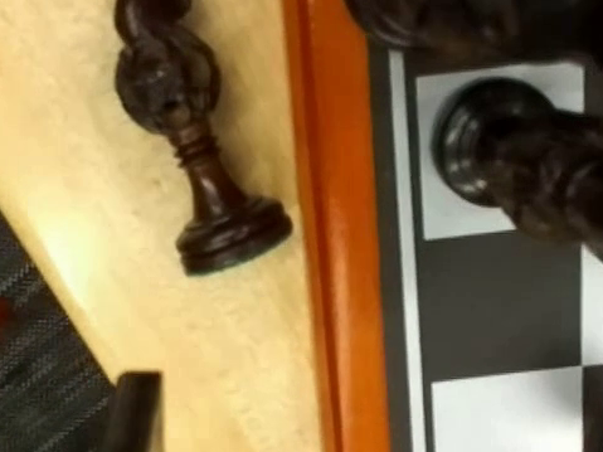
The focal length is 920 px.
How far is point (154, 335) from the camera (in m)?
0.26
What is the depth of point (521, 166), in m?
0.18
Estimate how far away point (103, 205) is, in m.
0.25
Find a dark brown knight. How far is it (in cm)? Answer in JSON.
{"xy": [174, 79], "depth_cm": 21.3}
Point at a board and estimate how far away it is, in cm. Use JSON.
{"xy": [339, 270], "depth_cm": 24.3}
